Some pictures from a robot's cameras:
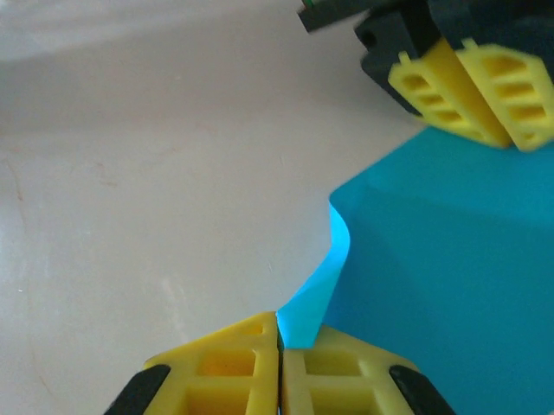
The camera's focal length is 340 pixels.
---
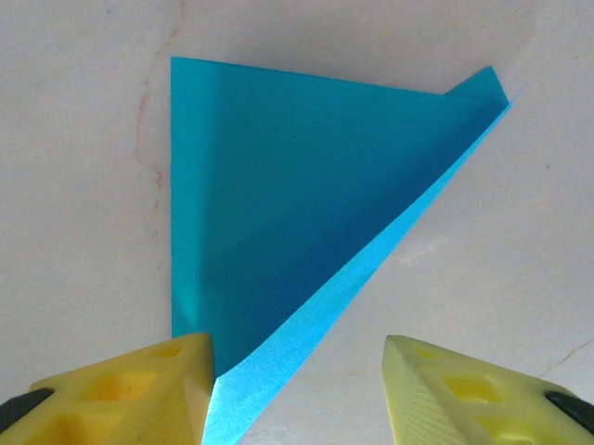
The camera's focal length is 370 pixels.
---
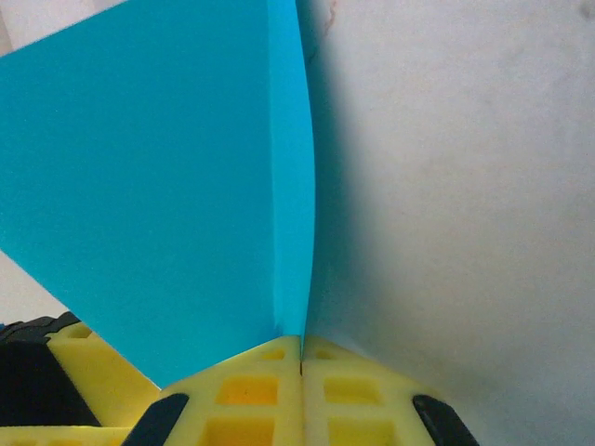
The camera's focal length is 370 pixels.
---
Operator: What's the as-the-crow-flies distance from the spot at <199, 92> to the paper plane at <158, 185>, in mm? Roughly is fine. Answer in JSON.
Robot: {"answer_mm": 25}
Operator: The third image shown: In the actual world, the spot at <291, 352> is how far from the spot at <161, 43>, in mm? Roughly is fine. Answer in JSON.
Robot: {"answer_mm": 74}
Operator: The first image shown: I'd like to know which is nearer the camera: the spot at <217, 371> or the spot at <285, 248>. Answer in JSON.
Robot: {"answer": "spot at <217, 371>"}
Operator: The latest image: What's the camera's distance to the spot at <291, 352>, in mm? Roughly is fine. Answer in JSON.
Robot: {"answer_mm": 80}
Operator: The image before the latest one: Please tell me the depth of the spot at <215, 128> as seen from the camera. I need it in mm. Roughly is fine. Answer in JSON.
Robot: {"answer_mm": 98}
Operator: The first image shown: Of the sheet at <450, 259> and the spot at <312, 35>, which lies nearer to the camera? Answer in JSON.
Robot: {"answer": "sheet at <450, 259>"}
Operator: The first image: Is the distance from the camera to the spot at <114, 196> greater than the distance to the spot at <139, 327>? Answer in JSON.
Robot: {"answer": true}
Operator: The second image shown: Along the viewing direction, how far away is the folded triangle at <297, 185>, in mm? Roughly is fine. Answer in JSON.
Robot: {"answer_mm": 103}
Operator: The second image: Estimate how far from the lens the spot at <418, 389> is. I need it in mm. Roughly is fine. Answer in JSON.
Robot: {"answer_mm": 72}
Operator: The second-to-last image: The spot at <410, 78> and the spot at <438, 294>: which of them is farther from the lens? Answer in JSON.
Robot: {"answer": "spot at <438, 294>"}
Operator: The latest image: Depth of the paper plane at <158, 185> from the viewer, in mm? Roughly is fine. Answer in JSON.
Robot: {"answer_mm": 90}
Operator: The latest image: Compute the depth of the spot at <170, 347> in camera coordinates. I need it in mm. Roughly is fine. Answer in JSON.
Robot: {"answer_mm": 108}
